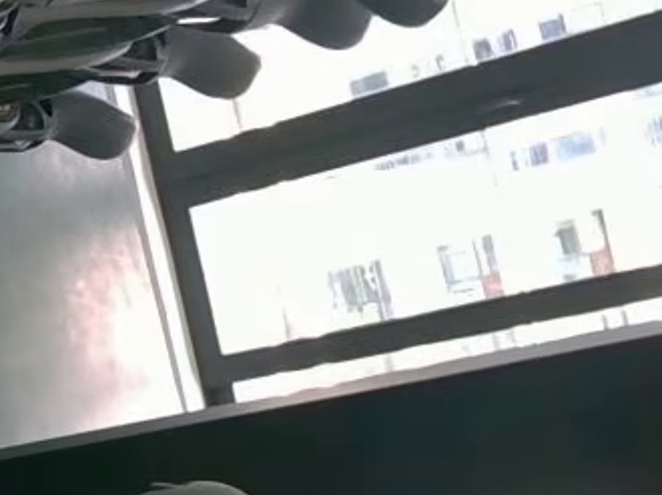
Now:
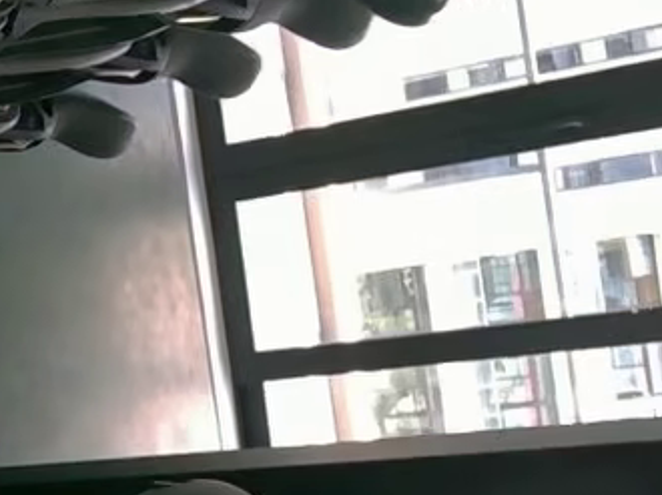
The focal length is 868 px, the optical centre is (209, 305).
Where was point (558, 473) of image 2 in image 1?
[494, 393]
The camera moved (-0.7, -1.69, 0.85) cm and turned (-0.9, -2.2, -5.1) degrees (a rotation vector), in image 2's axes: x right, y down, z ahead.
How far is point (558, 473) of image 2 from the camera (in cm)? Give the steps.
Match in image 1: (494, 393)
Lens distortion: small
Corrected for the turn = (494, 393) rotated by (0.9, 2.2, 5.1) degrees = (522, 407)
Shift in y = 407 - 473 = -66 px
Pixels from centre = 407 - 305 = 102 px
Depth = (focal length * move down - pixels from centre * move ahead) / shift = (868 * (-1.69) - 102 * 0.85) / (-66) = (-1466.92 - 86.7) / (-66) = -1553.62 / (-66) = 23.5 cm
